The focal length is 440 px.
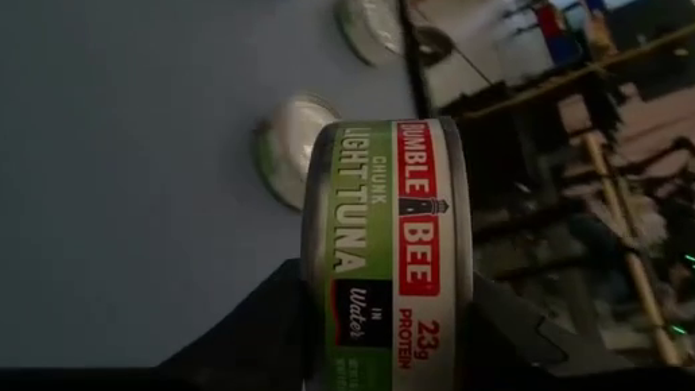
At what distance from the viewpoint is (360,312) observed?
83 mm

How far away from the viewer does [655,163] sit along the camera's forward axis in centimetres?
267.5

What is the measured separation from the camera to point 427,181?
0.293 ft

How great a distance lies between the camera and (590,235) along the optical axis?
2.476 m

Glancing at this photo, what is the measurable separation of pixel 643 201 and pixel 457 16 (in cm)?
232.0

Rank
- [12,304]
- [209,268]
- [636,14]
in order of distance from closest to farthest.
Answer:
[12,304]
[209,268]
[636,14]

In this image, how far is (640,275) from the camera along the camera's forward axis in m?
2.280

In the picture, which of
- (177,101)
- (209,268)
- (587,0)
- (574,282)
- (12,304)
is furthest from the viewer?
(587,0)

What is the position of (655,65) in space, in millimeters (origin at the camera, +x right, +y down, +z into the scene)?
(1808, -764, 2668)

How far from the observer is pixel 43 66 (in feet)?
0.681

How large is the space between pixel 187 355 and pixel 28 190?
0.567 ft

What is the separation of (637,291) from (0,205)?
271.4 cm

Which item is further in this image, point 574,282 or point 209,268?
point 574,282

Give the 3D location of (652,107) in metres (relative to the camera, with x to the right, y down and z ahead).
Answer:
(1.831, -0.529, 2.720)

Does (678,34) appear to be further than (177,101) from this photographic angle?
Yes

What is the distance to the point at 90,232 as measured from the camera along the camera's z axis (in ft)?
0.651

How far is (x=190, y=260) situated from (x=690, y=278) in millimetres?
2980

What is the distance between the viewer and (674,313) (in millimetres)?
2314

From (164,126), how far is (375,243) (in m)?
0.209

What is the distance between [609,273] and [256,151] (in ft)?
8.571

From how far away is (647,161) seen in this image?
270.1 cm

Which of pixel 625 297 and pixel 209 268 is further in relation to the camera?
pixel 625 297

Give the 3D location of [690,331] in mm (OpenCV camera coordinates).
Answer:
(1818, 721, 2382)
